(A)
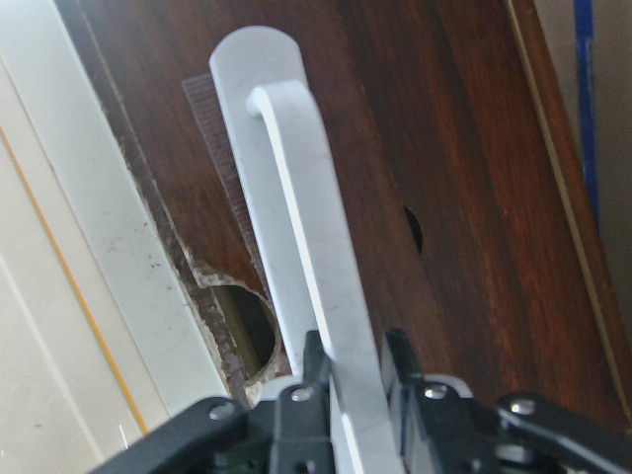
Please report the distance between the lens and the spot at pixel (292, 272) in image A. Approx. 15.1 centimetres
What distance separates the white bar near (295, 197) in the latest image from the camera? Approx. 12.5 centimetres
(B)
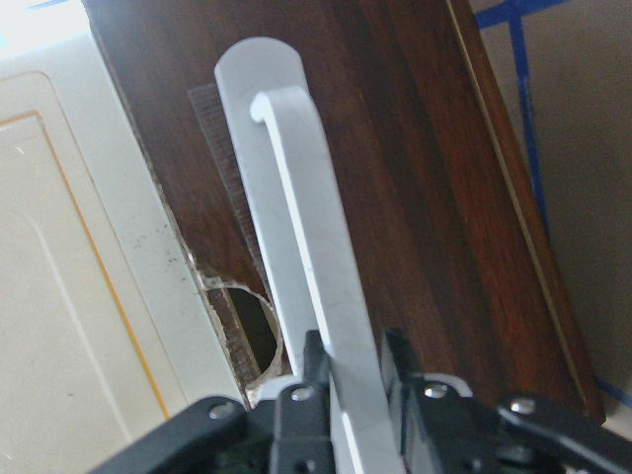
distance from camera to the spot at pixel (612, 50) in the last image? Approx. 20.2 centimetres
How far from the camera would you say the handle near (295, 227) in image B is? Approx. 13.3 centimetres
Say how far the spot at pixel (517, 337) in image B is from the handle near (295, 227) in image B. Approx. 20.8 centimetres
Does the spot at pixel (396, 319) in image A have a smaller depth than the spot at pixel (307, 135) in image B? No
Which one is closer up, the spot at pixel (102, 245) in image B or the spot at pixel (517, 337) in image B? The spot at pixel (102, 245) in image B
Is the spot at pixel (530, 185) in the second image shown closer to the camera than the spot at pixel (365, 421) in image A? No
